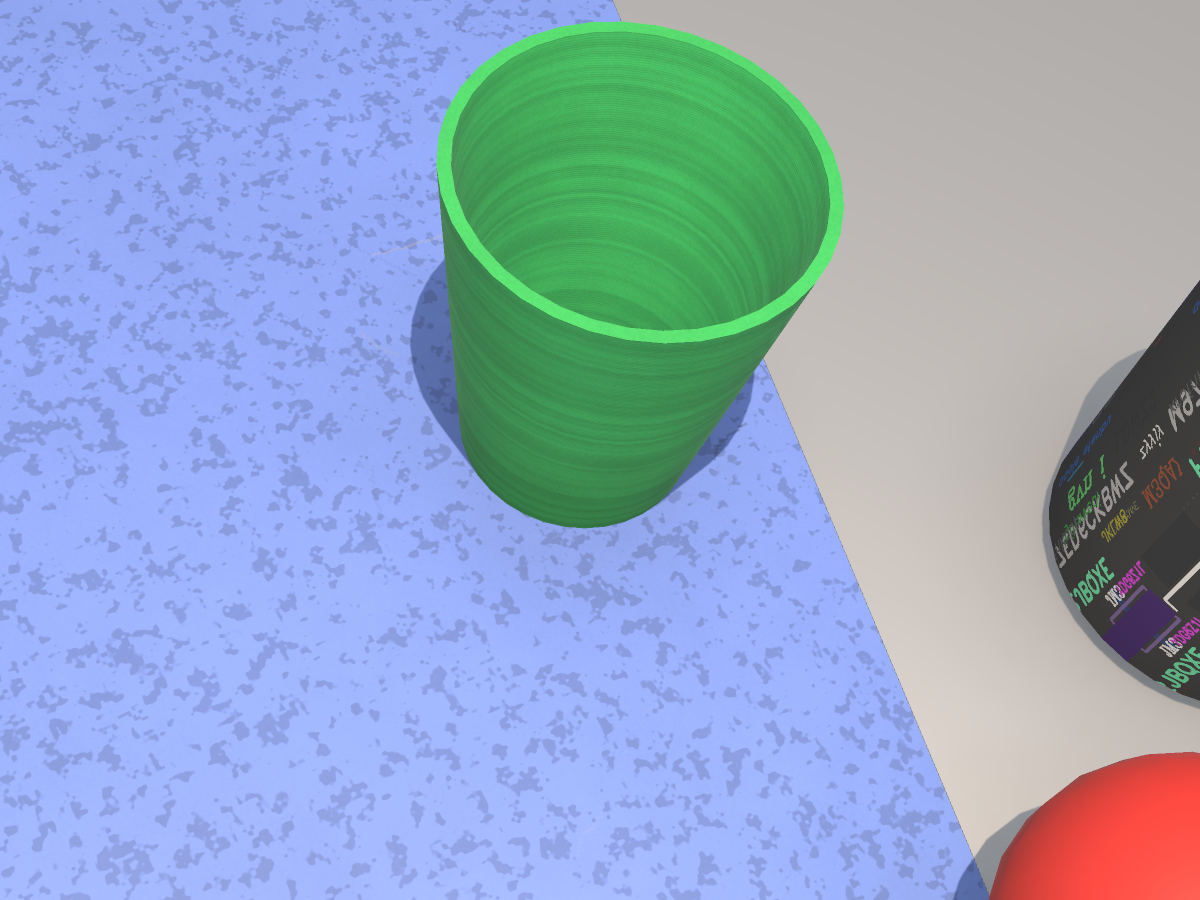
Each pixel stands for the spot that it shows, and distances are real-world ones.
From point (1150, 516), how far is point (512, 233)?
0.538 feet

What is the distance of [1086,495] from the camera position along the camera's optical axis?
413 millimetres

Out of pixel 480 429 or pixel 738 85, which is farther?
pixel 480 429

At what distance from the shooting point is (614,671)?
402mm

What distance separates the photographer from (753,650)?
41.0 cm

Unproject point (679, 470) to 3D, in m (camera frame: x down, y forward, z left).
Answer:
(0.005, 0.409, -0.019)

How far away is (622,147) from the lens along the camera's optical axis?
0.397 meters

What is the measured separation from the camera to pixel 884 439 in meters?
0.448

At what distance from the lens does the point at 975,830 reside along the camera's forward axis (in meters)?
0.395

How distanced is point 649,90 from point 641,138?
0.047 feet

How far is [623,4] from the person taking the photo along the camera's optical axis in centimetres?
51.7

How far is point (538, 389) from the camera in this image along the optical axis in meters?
0.358

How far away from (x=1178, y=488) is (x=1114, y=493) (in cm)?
2.5

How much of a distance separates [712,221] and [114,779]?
0.188m

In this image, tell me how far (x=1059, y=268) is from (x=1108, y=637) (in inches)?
4.84

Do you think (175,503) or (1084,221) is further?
(1084,221)

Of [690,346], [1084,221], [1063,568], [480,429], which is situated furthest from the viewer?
[1084,221]

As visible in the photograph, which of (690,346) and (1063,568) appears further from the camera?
(1063,568)

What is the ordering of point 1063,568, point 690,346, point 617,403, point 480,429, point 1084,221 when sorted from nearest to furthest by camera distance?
point 690,346 → point 617,403 → point 480,429 → point 1063,568 → point 1084,221

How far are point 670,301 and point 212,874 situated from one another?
6.97 inches

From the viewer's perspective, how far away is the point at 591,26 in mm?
370

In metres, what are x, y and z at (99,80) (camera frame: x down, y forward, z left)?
(-0.104, 0.471, 0.141)

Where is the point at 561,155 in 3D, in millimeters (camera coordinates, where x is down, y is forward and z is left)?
(-69, 395, 9)
